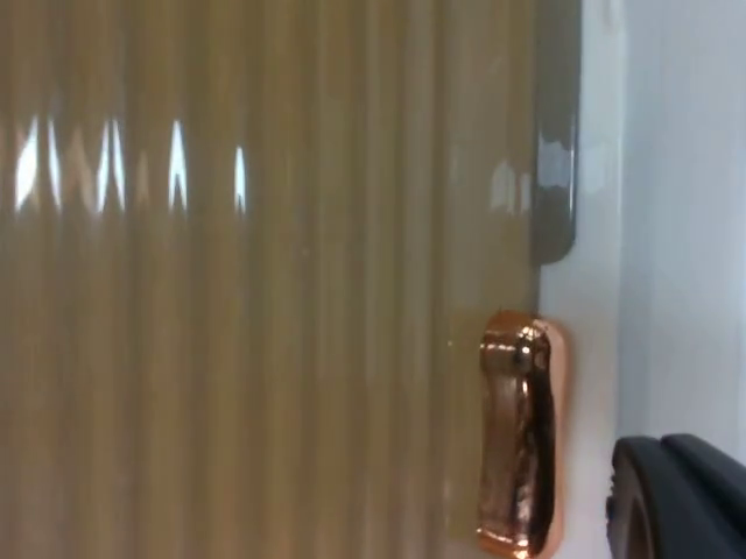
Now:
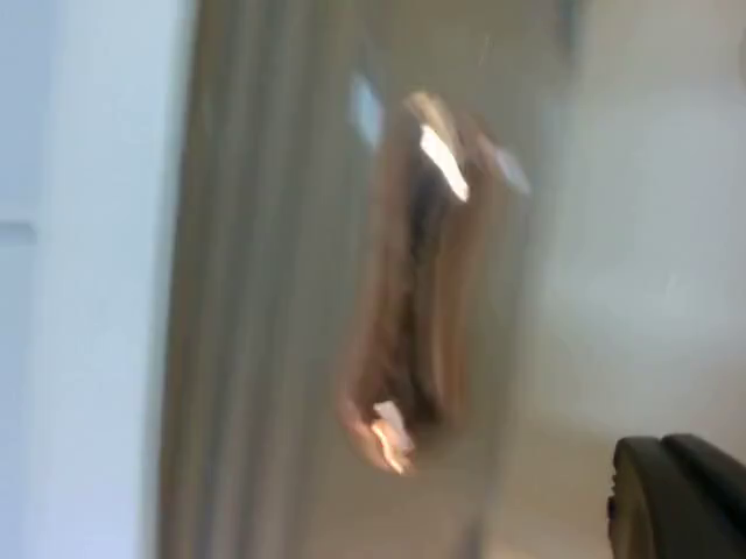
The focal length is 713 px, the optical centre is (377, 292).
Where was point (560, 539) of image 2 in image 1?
out of view
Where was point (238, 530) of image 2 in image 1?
out of view
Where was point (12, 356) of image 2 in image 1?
out of view
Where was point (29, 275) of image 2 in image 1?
out of view
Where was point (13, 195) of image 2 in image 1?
out of view
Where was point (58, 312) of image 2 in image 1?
out of view
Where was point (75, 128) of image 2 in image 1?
out of view
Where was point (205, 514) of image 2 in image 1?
out of view
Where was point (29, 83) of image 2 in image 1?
out of view
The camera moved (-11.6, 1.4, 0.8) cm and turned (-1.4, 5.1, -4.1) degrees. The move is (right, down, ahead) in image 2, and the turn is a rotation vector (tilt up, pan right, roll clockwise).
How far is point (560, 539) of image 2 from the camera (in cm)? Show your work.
Same point in image 1: out of view, so can't triangulate
Depth ≈ 32.9 cm
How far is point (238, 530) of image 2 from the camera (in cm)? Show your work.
Same point in image 1: out of view, so can't triangulate
Depth ≈ 46.8 cm
